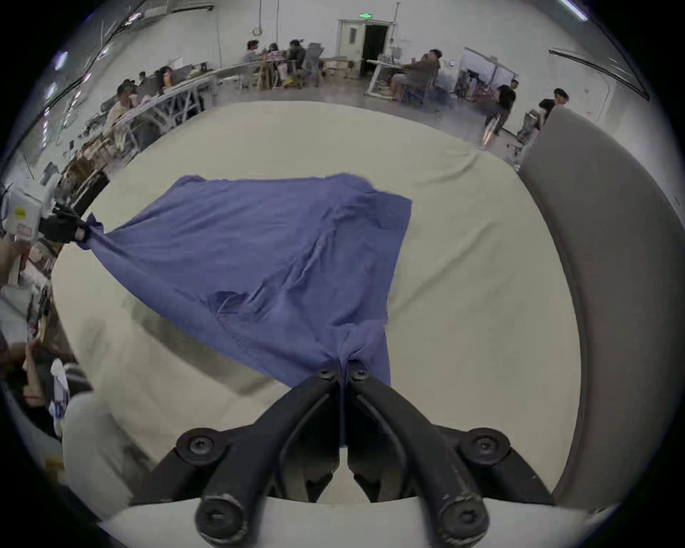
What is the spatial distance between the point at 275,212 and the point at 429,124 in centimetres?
332.0

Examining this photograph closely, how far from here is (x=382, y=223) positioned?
312 mm

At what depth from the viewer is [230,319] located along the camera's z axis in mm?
178

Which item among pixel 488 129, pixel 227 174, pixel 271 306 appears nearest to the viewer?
pixel 271 306

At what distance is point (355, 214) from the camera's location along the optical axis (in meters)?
0.30

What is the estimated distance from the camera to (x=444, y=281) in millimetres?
329

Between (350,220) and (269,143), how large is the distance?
0.49 meters

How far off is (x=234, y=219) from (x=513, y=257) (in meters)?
0.60

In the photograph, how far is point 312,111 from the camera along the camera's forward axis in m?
0.74

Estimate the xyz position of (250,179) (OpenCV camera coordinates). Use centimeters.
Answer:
(-21.7, -22.4, 41.8)

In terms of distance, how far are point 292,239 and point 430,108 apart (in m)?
4.78

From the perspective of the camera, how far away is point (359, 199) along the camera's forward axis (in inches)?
12.94

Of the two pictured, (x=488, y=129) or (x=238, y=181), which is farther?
(x=488, y=129)

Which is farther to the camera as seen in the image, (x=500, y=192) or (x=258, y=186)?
(x=500, y=192)

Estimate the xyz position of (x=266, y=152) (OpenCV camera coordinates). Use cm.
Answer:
(-22.5, -35.9, 50.3)

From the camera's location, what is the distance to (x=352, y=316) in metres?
0.20

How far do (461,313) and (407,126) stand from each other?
87.2cm

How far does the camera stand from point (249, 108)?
77.6cm

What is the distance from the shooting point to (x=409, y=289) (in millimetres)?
315

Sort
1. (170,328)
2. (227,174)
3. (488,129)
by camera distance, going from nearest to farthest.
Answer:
(170,328)
(227,174)
(488,129)

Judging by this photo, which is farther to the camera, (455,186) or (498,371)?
(455,186)

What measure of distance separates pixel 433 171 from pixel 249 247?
0.56 meters

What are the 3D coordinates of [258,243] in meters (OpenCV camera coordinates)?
(-0.109, -0.039, 0.246)
